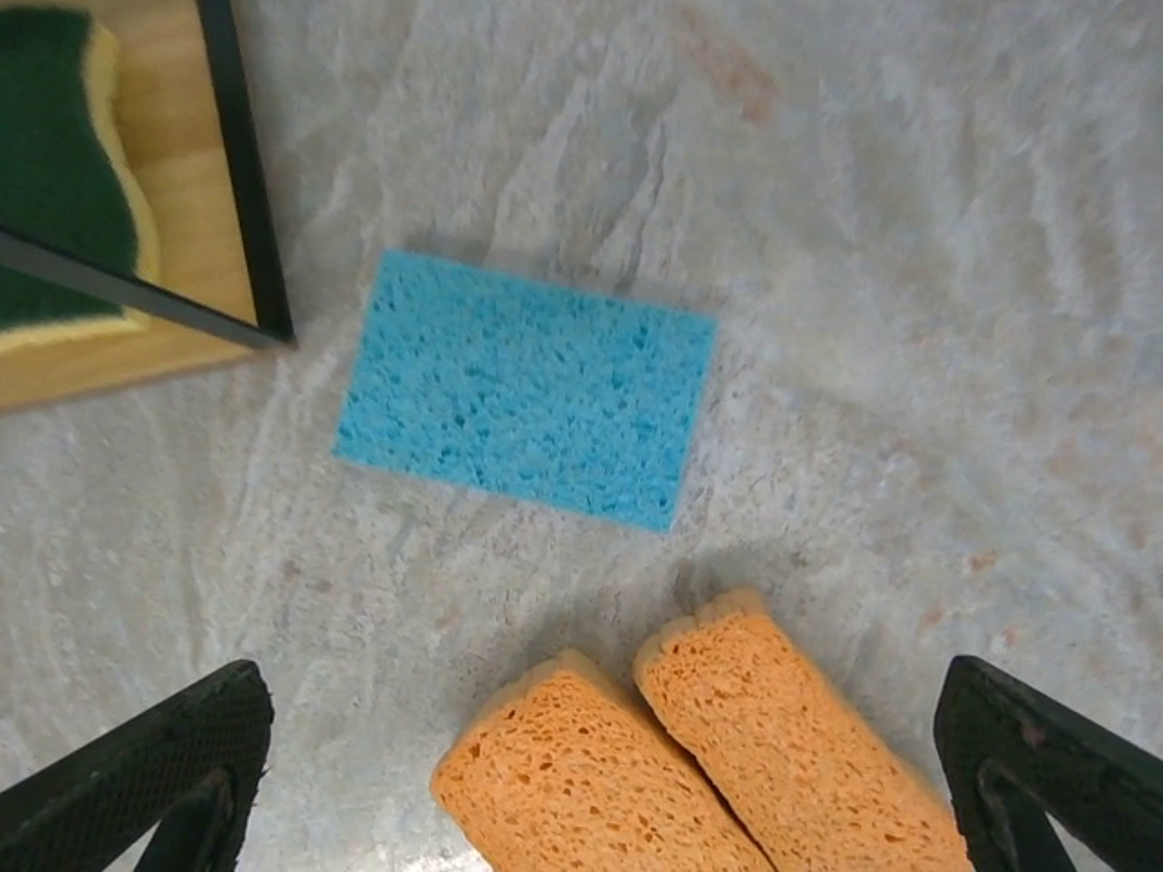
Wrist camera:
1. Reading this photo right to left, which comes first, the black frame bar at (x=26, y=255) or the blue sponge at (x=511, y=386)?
the blue sponge
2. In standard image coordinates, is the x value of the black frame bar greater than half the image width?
no
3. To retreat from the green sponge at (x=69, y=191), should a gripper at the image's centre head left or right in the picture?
right
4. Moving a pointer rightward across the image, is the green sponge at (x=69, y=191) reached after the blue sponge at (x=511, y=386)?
no
